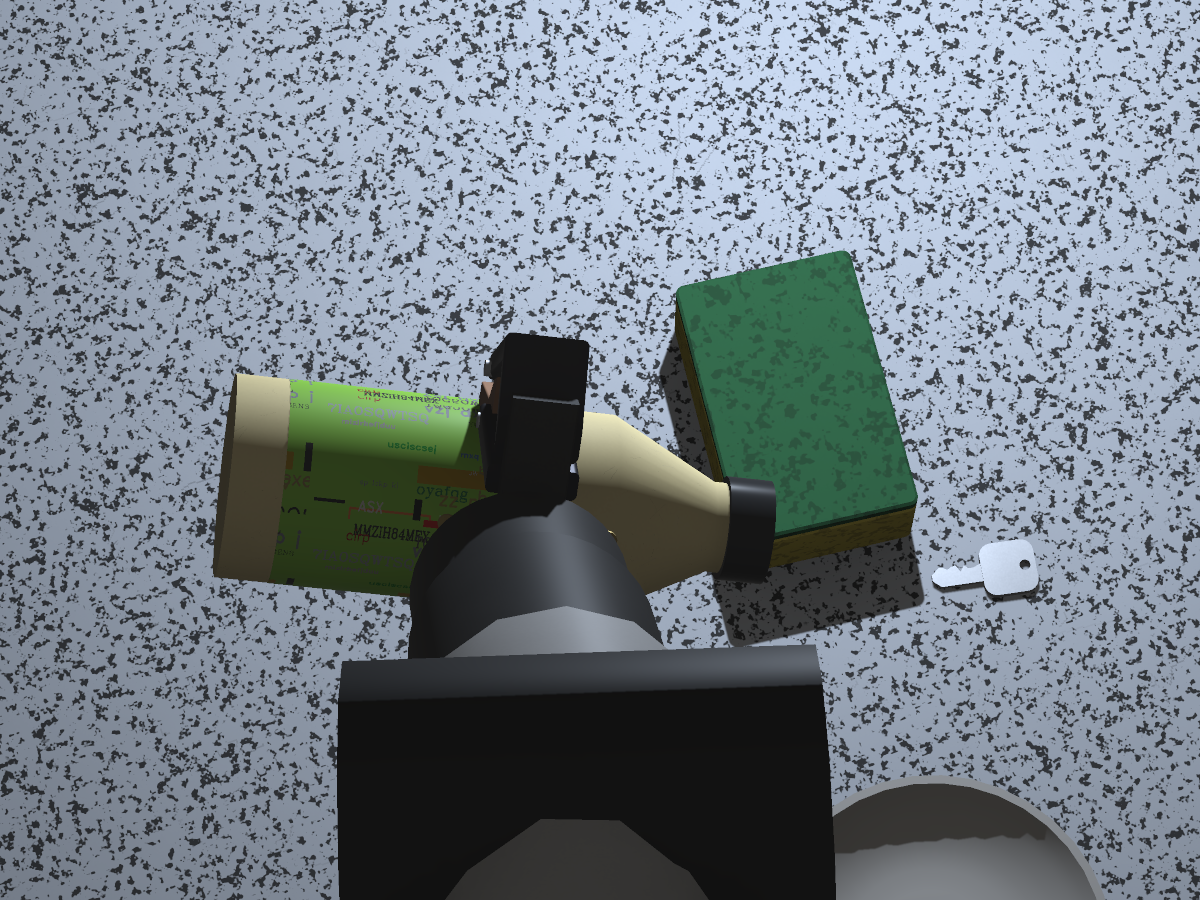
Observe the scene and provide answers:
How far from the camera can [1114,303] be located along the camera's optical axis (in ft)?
5.18

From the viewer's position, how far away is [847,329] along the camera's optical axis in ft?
5.03

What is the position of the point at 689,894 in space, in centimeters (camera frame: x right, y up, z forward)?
(1.9, -9.4, 88.3)

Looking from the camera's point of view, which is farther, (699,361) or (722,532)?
(699,361)

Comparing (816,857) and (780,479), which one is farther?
(780,479)

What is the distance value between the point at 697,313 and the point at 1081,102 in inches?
7.32

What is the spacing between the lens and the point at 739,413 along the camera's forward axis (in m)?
1.52

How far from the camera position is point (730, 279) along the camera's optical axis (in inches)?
60.62

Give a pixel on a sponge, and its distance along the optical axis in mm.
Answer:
[798,402], 1523 mm

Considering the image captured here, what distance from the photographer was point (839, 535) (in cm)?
152.4

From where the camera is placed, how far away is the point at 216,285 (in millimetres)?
1583

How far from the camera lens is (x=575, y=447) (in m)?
1.11

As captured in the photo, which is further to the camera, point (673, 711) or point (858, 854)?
point (858, 854)

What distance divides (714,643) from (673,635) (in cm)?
1.5

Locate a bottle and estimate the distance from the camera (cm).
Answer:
(420, 462), 115.7 cm

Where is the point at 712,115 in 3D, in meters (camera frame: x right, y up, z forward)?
(0.043, 0.129, 1.605)

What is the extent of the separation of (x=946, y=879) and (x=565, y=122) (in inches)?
13.01

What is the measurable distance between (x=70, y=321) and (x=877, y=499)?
316mm

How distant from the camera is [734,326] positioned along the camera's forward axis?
1533mm
